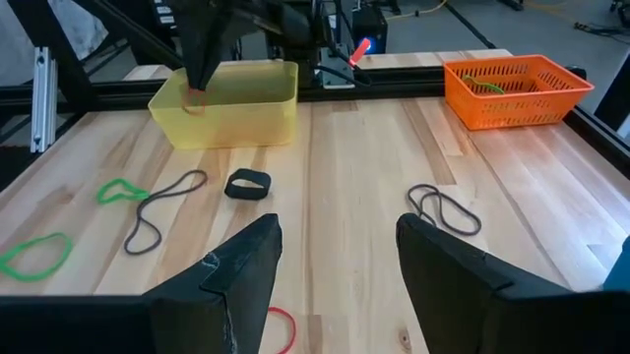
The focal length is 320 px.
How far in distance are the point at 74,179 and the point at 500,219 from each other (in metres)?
0.489

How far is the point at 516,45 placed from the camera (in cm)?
275.5

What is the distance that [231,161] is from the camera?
405 mm

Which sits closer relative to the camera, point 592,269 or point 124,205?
point 592,269

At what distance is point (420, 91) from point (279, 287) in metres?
0.381

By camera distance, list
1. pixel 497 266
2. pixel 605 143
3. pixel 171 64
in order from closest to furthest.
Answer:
pixel 497 266
pixel 605 143
pixel 171 64

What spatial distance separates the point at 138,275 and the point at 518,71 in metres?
0.562

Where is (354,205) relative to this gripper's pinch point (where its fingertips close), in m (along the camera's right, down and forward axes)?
(0.033, 0.014, 0.229)

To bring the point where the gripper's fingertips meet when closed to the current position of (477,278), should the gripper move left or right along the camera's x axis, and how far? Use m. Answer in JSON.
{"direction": "right", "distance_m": 0.023}

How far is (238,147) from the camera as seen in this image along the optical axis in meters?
0.427

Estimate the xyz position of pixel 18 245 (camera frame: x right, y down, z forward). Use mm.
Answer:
(-295, 72, 318)

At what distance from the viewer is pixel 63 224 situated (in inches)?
13.22

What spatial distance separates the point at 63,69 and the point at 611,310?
628mm

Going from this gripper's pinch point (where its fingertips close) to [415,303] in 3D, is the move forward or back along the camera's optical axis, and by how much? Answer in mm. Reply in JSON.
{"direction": "back", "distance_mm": 17}

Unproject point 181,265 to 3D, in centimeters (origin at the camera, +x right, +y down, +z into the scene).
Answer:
(-12.0, 8.3, 29.2)

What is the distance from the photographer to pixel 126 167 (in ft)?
1.334

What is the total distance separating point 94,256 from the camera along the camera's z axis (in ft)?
0.998

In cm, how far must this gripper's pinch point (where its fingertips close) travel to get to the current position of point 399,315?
17.5

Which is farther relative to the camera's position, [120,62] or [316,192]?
[120,62]

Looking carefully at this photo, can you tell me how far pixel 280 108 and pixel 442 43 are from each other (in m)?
2.975

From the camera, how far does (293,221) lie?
1.068 feet

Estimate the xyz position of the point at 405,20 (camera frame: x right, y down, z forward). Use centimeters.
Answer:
(99.4, -166.5, 345.2)

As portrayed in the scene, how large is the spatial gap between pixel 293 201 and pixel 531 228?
234mm

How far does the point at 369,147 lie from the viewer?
0.412m

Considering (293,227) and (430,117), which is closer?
(293,227)

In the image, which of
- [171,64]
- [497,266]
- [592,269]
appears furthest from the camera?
[171,64]

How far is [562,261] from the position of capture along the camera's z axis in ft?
0.903
